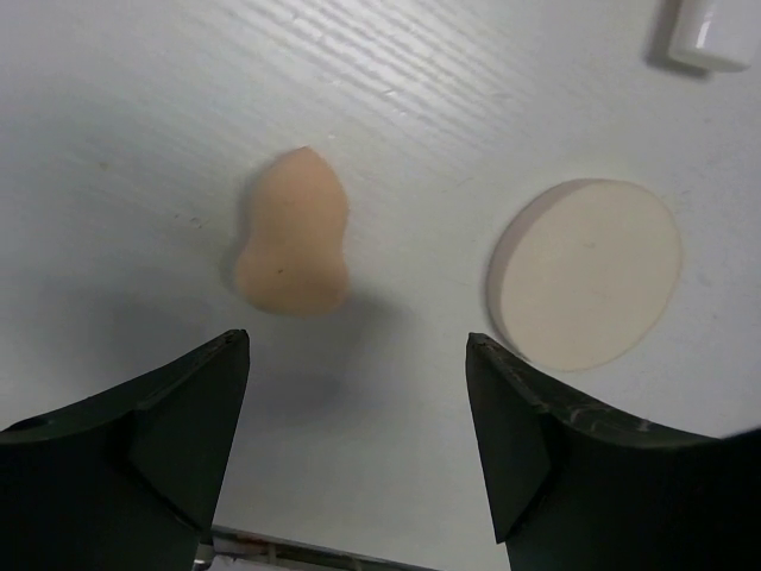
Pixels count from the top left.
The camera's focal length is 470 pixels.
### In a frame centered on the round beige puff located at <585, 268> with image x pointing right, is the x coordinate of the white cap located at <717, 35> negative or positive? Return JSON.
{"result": "positive"}

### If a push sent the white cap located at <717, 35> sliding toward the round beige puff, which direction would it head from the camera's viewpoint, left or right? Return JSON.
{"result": "left"}

